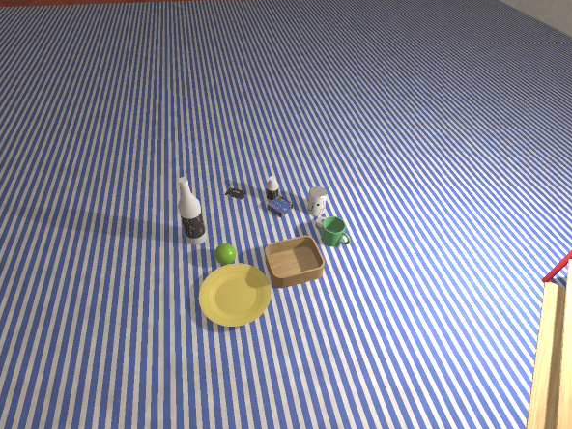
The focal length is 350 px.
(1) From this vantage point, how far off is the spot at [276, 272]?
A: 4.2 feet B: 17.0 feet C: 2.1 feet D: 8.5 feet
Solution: A
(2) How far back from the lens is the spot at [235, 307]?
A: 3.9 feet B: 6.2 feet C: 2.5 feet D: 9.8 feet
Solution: A
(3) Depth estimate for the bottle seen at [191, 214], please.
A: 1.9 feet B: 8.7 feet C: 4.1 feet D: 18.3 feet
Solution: C
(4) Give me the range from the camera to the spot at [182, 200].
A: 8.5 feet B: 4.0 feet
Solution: B
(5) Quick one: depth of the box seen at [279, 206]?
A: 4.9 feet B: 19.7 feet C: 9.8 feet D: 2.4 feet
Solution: A
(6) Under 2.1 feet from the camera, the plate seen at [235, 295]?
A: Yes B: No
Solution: B
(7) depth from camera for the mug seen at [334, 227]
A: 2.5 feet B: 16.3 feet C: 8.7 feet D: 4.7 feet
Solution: D
